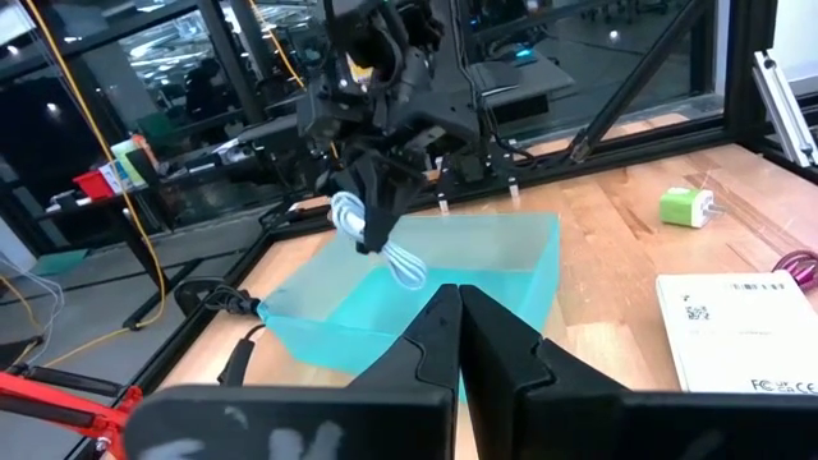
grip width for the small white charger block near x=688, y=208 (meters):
0.04
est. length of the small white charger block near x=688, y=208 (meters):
0.07
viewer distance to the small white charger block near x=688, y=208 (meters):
0.41
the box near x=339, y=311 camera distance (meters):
0.47
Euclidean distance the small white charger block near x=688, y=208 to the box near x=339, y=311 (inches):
15
